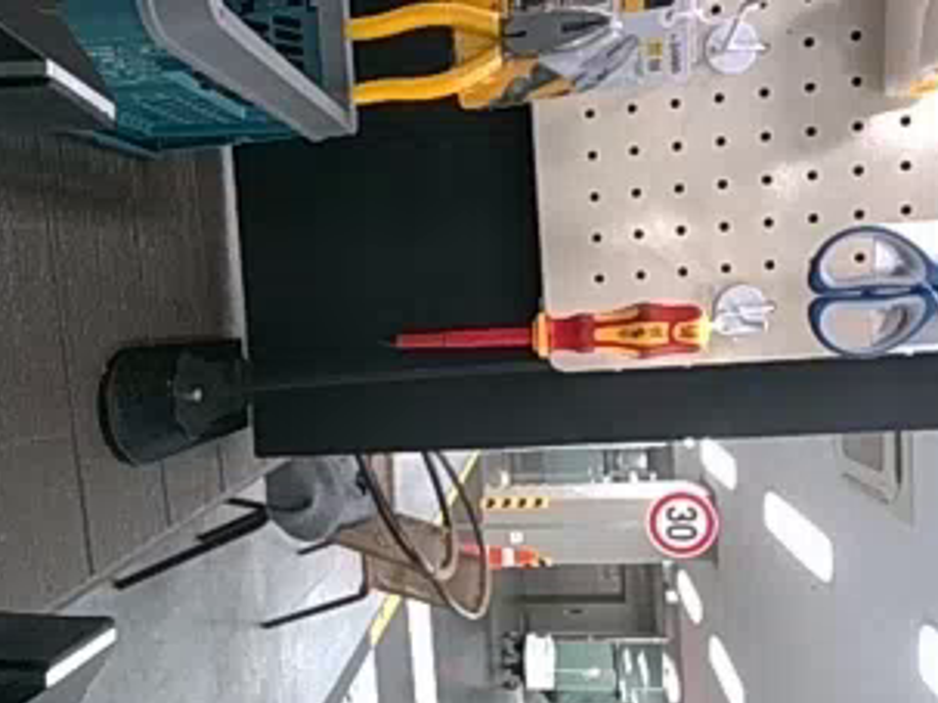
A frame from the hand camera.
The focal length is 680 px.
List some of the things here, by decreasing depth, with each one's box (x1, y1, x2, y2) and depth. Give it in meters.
1. round speed limit sign: [647, 492, 718, 561], 5.588 m
2. black stand base: [99, 341, 248, 465], 0.458 m
3. yellow handled pliers: [347, 3, 613, 105], 0.391 m
4. red yellow screwdriver: [396, 303, 712, 359], 0.387 m

